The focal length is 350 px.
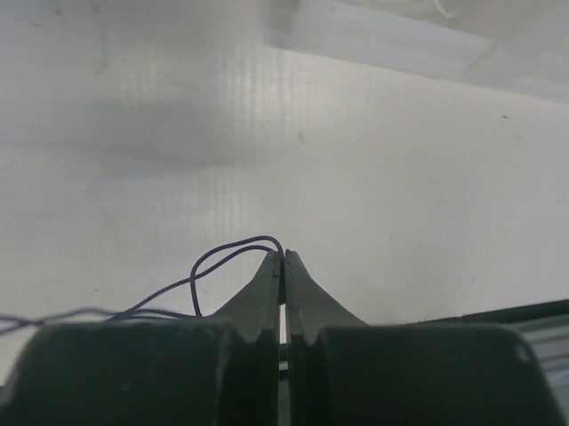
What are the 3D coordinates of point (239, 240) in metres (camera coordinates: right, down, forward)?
(-0.031, 0.015, 0.236)

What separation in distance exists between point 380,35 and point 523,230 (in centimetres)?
21.3

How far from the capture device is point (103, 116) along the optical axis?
18.8 centimetres

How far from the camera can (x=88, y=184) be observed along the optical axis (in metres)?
0.20

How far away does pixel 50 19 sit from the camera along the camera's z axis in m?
0.17

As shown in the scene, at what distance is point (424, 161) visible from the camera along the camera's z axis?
0.25 m

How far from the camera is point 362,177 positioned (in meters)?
0.24

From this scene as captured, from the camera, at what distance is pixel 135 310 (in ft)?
0.78

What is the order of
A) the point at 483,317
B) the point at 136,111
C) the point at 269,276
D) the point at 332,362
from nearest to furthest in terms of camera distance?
the point at 332,362, the point at 269,276, the point at 136,111, the point at 483,317

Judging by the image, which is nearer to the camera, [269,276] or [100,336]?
[100,336]

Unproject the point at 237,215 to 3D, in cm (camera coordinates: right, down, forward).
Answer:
(-3.1, -0.2, 22.9)

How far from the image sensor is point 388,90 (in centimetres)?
22.1

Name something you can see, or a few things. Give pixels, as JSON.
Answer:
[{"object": "cable", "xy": [208, 254]}]

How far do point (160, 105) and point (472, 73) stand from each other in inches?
7.84

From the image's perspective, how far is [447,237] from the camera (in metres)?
0.28

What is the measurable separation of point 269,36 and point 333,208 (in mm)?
116

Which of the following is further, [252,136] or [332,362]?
[252,136]

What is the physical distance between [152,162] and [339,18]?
0.14 meters
